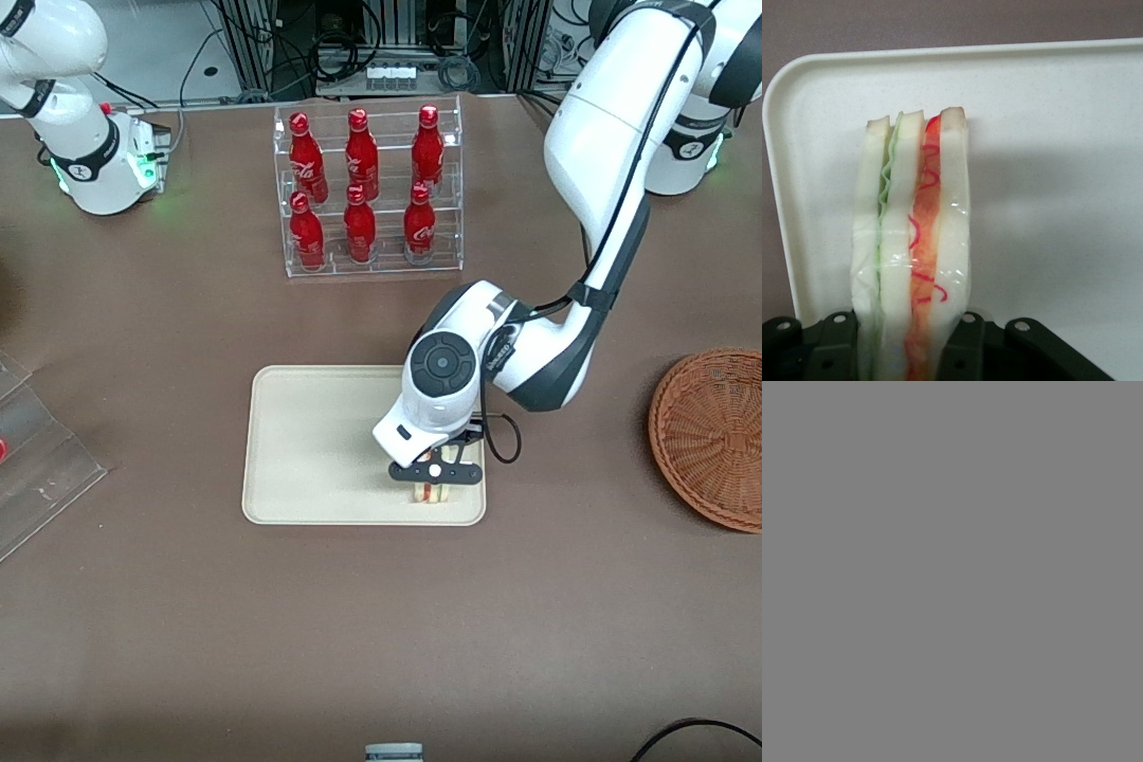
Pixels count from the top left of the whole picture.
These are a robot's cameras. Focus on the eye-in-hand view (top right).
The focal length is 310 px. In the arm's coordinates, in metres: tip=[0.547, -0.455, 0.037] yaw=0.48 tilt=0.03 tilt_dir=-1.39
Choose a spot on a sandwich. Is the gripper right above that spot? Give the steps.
Sandwich: at (912, 254)
Where the gripper would land: (918, 266)
Error right in the picture ≈ 0.003 m
Error up in the picture ≈ 0.039 m
Picture right, in the arm's axes = (cos(yaw), sin(yaw)) = (cos(0.48), sin(0.48)) = (0.887, 0.462)
Picture up, in the arm's axes = (-sin(yaw), cos(yaw)) = (-0.462, 0.887)
Move = error right × picture right + error up × picture up = 0.003 × (0.887, 0.462) + 0.039 × (-0.462, 0.887) = (-0.015, 0.036) m
Goal = tip + move = (0.547, -0.455) + (-0.015, 0.036) = (0.532, -0.419) m
Length of the move = √((-0.015)² + 0.036²) = 0.039 m
Lined up (within 0.02 m)? 0.039 ≥ 0.02, so no
